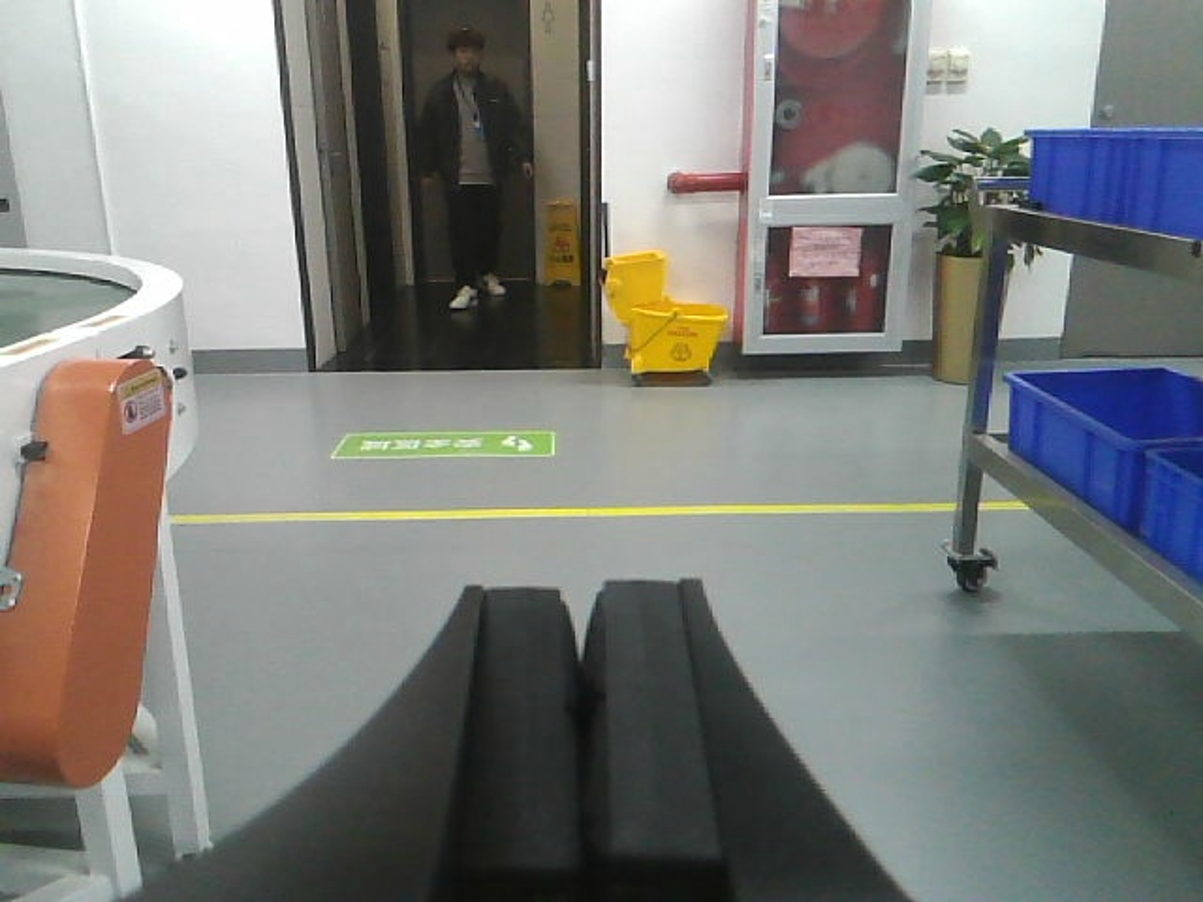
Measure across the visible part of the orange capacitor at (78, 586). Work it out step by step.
True span ≈ 42.8 cm
Opposite edges: (55, 783), (105, 361)
Span in pixels = sqrt((105 - 55)^2 + (783 - 361)^2) = 425 px
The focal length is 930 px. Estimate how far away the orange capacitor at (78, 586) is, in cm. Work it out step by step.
Depth = focal length * true span / span in pixels = 930 * 42.8 / 425 = 93.7 cm
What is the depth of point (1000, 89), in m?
3.941
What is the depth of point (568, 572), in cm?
228.1
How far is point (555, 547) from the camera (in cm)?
241.5
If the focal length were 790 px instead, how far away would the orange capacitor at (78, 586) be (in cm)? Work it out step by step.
Depth = focal length * true span / span in pixels = 790 * 42.8 / 425 = 79.6 cm
